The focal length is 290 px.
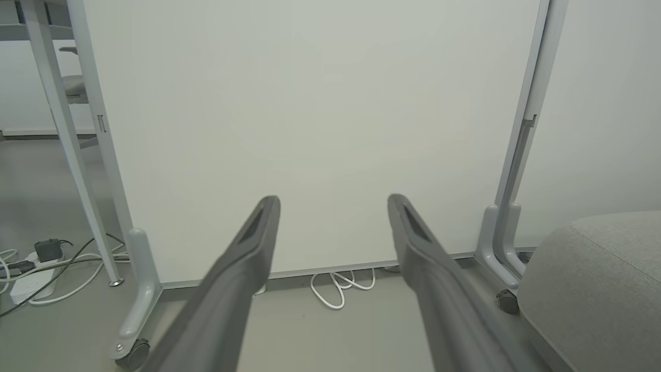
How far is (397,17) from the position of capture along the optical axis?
0.60 m

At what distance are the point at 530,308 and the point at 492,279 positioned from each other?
0.989 feet

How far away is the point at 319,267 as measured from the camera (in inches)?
32.36

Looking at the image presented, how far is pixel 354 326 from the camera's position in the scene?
0.73 m

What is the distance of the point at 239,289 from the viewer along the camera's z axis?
2.93 inches

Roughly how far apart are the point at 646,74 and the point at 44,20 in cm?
152.1

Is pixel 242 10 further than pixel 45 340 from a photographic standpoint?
No

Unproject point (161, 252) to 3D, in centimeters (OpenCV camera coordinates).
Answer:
(-42.8, 16.9, 73.8)

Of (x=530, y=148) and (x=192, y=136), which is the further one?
(x=530, y=148)

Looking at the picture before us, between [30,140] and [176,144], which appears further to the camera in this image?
[30,140]

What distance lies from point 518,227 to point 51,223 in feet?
6.05

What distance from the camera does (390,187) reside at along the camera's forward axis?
0.75 m

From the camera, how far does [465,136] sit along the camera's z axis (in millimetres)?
730

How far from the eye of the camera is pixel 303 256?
801 millimetres

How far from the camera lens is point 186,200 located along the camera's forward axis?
0.69 metres

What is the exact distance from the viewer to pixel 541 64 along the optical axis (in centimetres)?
68.6

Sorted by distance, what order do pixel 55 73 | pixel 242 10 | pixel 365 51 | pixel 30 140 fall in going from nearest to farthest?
1. pixel 242 10
2. pixel 365 51
3. pixel 55 73
4. pixel 30 140

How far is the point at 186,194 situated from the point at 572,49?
1019 millimetres

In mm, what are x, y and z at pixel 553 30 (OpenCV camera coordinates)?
(545, -380, 652)

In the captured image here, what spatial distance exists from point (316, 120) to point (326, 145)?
0.07 metres

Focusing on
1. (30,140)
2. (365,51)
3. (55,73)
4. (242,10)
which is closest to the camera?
(242,10)

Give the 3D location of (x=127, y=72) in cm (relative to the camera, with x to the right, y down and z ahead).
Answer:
(-40.6, -22.8, 57.5)

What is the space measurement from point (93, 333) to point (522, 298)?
1032 millimetres
